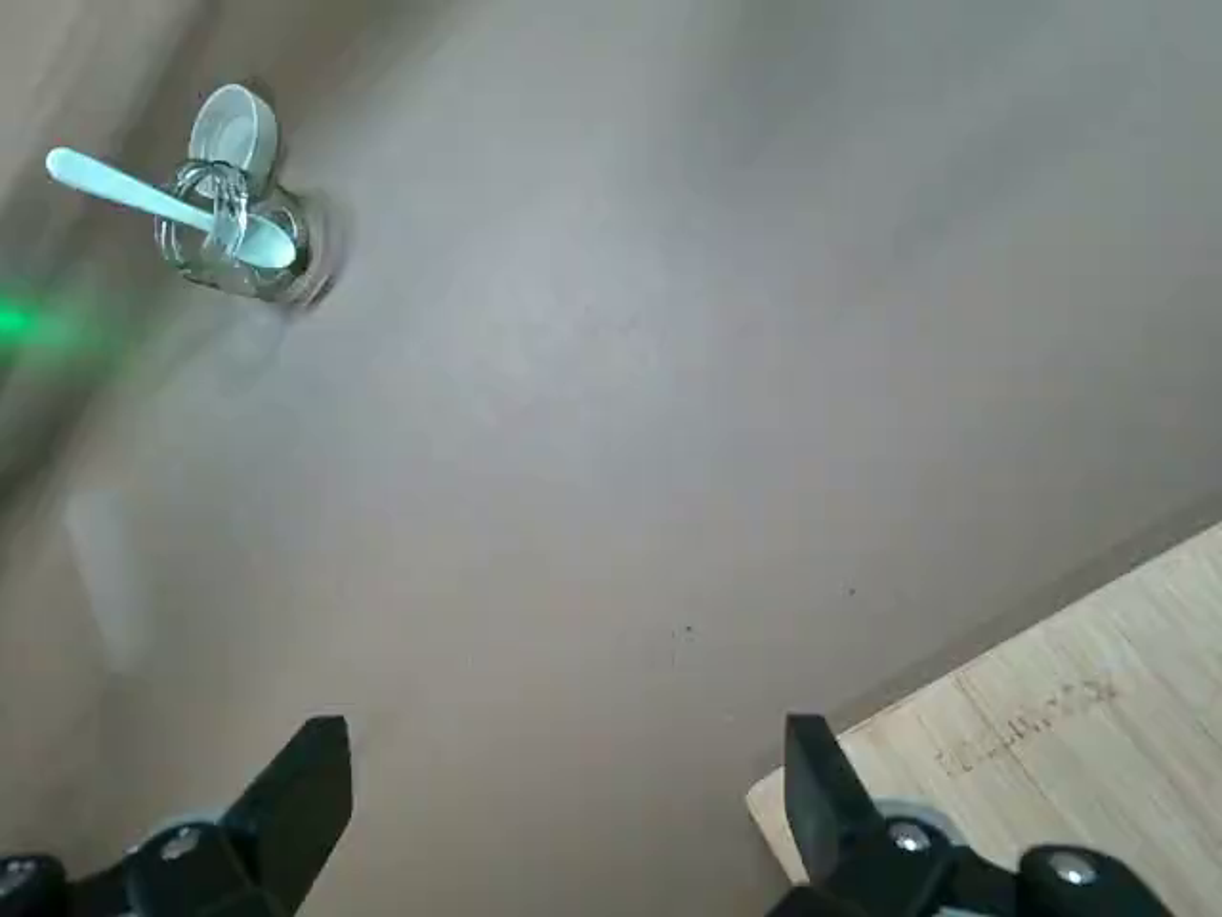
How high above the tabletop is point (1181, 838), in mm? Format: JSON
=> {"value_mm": 18}
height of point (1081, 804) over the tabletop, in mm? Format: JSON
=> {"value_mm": 17}
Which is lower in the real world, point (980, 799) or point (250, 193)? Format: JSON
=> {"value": "point (980, 799)"}
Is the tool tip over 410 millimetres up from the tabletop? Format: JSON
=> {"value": false}
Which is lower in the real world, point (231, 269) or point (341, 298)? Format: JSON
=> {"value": "point (341, 298)"}
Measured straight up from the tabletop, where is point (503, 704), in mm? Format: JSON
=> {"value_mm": 0}
